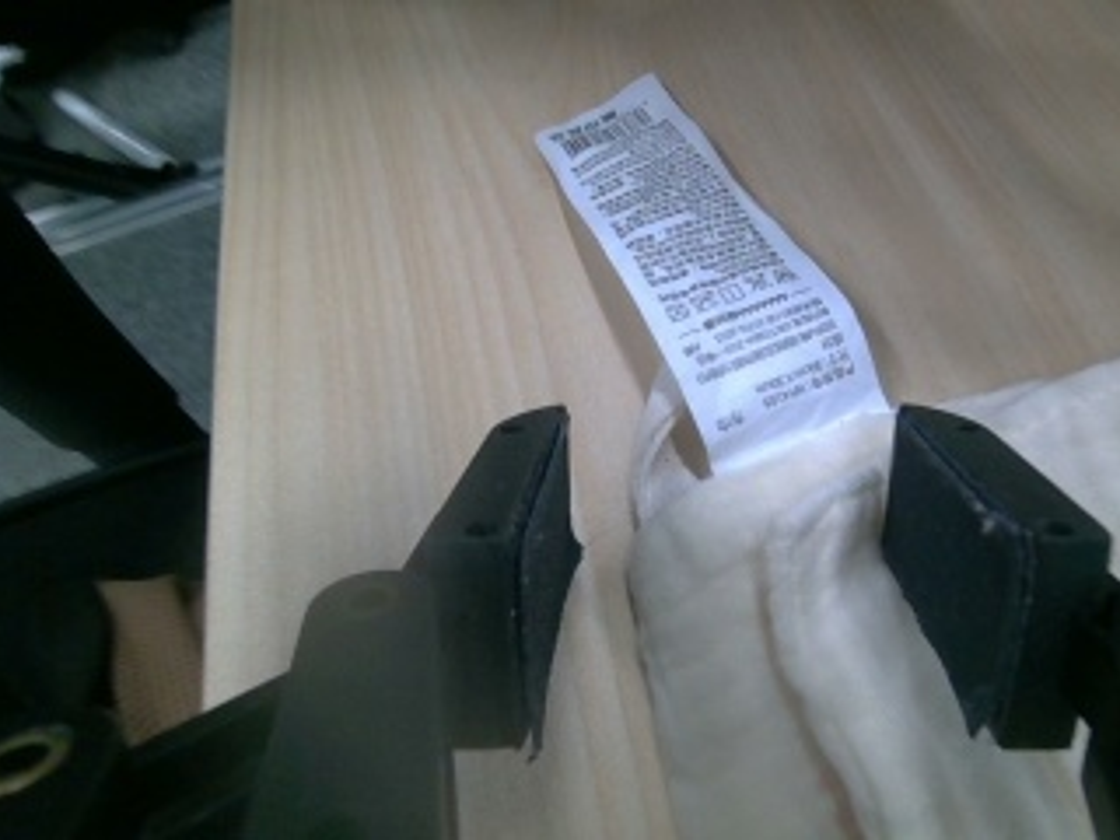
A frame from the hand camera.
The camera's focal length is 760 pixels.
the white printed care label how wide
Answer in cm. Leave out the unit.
2.9

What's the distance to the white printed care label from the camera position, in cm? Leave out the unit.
12.6

